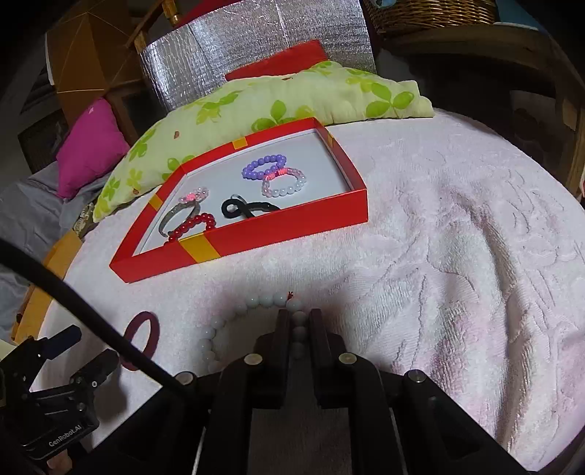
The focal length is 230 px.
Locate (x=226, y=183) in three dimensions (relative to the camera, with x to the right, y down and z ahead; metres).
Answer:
(-0.093, -0.098, 0.279)

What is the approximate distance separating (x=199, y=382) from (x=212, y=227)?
169mm

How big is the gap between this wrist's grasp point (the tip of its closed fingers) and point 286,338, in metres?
0.04

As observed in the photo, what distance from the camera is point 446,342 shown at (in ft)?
0.30

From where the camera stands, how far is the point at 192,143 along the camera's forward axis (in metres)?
0.38

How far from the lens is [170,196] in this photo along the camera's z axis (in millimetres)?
321

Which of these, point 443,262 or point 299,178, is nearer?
point 443,262

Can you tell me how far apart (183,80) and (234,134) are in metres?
0.77

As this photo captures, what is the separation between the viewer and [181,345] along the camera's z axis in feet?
0.44

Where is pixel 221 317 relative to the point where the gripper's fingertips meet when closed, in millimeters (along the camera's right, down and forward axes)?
(-52, 5, 14)

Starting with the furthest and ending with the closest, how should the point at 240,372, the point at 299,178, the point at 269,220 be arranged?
the point at 299,178
the point at 269,220
the point at 240,372

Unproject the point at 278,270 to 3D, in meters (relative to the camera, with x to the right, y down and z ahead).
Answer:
(-0.013, 0.009, 0.159)

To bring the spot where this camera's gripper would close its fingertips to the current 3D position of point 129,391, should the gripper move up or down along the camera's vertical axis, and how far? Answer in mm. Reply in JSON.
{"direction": "down", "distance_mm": 70}

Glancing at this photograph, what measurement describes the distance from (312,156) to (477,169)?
8.58 inches

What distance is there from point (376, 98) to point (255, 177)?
29.6 centimetres

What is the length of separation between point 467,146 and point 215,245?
14.55 inches

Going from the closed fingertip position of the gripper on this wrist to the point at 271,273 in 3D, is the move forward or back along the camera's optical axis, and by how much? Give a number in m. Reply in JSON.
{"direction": "forward", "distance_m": 0.029}

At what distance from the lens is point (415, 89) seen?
315mm

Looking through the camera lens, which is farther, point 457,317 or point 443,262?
point 443,262

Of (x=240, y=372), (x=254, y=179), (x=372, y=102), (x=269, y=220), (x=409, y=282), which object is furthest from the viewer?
(x=372, y=102)

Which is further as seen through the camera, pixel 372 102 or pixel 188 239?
pixel 372 102

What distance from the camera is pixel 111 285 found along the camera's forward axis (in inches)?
8.55

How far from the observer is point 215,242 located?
0.557ft

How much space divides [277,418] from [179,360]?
3.12 inches

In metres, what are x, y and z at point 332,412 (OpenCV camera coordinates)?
(0.018, 0.076, 0.089)

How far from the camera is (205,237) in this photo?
0.17 metres

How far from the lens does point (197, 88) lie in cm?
73.7
